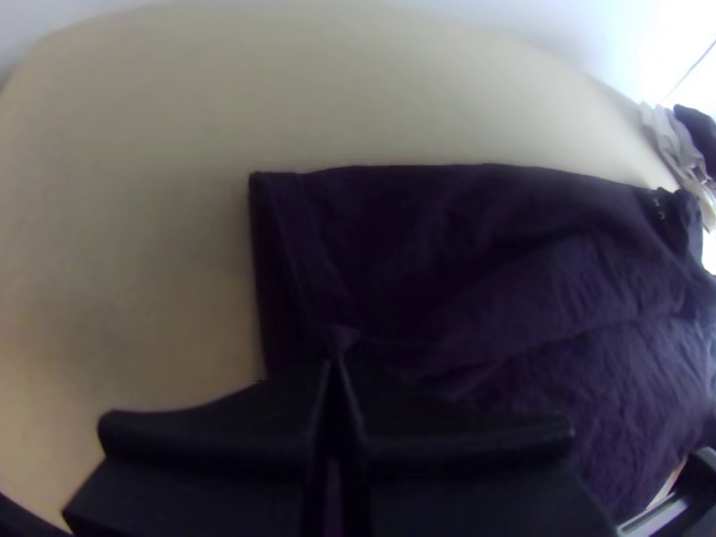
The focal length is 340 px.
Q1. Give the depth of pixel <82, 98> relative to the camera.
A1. Around 179 millimetres.

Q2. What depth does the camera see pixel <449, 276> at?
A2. Around 186 millimetres.

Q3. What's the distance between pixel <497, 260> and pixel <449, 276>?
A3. Around 39 millimetres.

